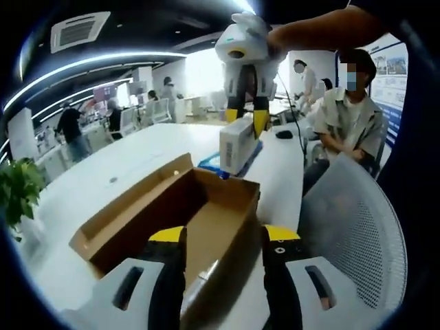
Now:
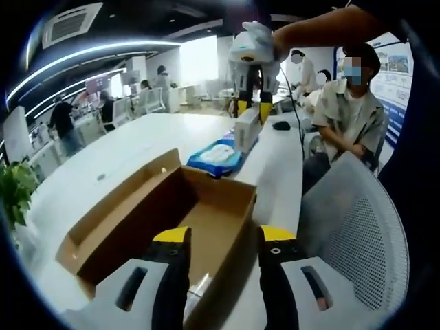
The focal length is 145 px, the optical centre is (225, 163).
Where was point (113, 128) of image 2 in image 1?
[121, 136]
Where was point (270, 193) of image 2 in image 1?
[272, 195]
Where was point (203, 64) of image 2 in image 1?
[208, 75]
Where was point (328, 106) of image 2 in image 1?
[328, 113]
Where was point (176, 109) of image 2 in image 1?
[182, 120]
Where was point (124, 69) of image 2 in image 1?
[131, 79]
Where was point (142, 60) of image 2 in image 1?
[148, 71]
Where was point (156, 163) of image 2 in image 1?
[169, 167]
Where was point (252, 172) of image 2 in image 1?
[256, 177]
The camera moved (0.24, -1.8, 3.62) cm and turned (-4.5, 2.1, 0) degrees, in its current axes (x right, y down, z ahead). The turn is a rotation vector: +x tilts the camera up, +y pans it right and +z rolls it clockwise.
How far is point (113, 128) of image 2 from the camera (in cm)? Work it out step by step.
Match in image 1: (121, 136)
Lens distortion: too large to triangulate
Depth ≈ 190.3 cm
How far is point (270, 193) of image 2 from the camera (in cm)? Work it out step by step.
Match in image 1: (272, 195)
Lens distortion: small
Without the rotation = (272, 195) rotated by (4.5, -2.1, 0) degrees = (266, 183)
Shift in y = 183 - 193 = -10 px
Pixels from centre = 183 - 163 = 20 px
Depth = (focal length × move down - pixels from centre × move ahead) / shift = (145 × (-1.8) - 20 × 3.62) / (-10) = (-261 - 72.4) / (-10) = -333.4 / (-10) = 33.3 cm
